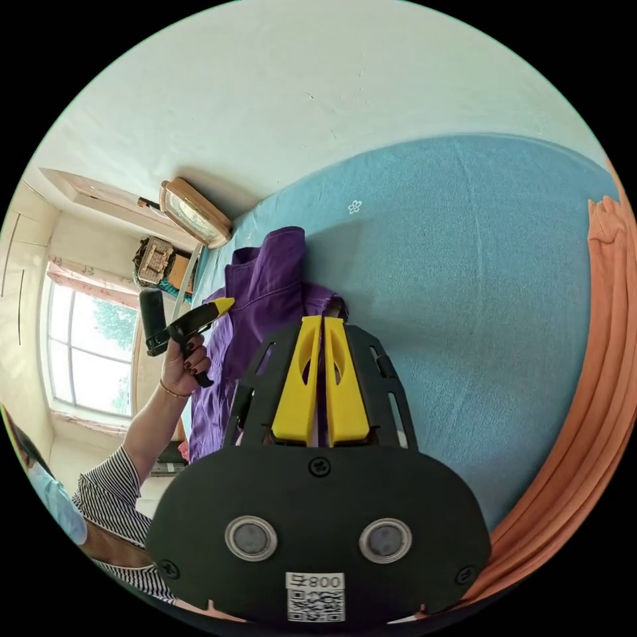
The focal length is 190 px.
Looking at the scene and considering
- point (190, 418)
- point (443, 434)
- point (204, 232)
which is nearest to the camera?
point (443, 434)

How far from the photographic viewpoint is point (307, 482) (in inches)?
1.60

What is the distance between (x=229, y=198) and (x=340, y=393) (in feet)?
2.608

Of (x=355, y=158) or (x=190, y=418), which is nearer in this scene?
(x=355, y=158)

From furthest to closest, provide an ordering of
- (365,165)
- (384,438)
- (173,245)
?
(173,245) → (365,165) → (384,438)

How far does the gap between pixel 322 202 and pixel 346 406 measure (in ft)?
1.151

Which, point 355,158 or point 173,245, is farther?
point 173,245

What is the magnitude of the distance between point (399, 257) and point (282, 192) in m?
0.460

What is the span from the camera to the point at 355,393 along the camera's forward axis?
0.073m

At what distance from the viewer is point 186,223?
2.411ft

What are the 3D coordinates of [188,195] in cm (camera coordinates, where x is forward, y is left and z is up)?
(47.9, 48.6, 47.1)

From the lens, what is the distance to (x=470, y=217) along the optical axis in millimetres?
135

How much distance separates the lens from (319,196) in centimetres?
31.7

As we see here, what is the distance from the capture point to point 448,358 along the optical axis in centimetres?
13.5

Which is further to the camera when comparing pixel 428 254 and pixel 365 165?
pixel 365 165

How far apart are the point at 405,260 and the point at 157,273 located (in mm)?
2479

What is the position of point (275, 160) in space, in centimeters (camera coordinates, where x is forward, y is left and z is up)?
(36.8, 12.3, 42.7)

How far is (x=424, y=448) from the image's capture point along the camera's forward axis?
12.7cm

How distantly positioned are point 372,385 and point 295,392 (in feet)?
0.107

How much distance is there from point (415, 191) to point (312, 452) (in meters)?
0.275

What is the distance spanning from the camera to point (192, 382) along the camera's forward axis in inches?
10.30

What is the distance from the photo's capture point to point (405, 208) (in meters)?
0.190

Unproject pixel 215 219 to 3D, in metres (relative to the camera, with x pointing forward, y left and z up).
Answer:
(0.594, 0.417, 0.409)
